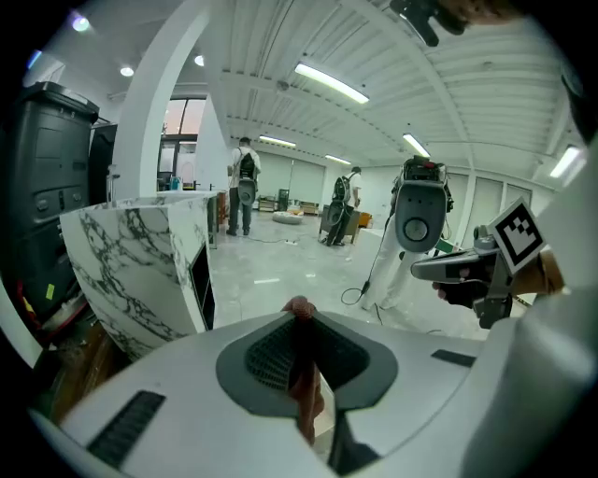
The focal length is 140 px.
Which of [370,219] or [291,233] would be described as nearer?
[291,233]

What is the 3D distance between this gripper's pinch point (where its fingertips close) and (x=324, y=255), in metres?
2.196

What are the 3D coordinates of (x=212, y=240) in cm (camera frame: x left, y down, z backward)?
(133.5, 0.0, -192.2)

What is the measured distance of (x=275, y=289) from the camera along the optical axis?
1.277 meters

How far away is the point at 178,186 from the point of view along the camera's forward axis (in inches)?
48.21

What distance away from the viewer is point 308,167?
538.7 centimetres

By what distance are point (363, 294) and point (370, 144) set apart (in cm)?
449.6

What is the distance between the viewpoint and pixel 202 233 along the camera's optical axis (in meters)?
0.580

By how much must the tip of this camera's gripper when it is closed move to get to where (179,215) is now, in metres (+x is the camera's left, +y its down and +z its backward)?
(0.347, -0.124, -0.210)

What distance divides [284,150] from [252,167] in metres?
3.591

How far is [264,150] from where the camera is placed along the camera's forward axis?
492.3cm

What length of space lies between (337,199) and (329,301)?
1.924 meters

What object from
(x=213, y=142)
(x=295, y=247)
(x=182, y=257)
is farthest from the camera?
(x=213, y=142)

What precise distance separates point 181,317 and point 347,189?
268.7cm

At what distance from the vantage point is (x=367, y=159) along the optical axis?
16.070 ft

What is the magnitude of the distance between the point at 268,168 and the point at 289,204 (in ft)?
5.582

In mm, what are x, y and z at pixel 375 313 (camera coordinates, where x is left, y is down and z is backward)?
(-664, 660, -1115)

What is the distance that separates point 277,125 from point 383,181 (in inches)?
165.21

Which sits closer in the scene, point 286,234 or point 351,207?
point 351,207

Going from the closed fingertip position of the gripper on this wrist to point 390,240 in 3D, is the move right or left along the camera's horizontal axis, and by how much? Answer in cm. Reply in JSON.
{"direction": "right", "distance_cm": 68.4}

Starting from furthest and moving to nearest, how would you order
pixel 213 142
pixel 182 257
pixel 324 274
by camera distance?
pixel 213 142 → pixel 324 274 → pixel 182 257

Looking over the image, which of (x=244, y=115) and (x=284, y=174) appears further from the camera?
(x=284, y=174)

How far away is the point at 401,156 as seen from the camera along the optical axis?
132.35 inches

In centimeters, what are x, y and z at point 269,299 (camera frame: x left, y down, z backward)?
(27.3, 50.4, -114.2)

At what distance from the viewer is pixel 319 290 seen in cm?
135.7

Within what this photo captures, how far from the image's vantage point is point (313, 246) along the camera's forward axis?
263.0 centimetres

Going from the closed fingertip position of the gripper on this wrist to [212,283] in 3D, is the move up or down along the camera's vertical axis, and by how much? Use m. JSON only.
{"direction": "down", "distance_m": 0.212}
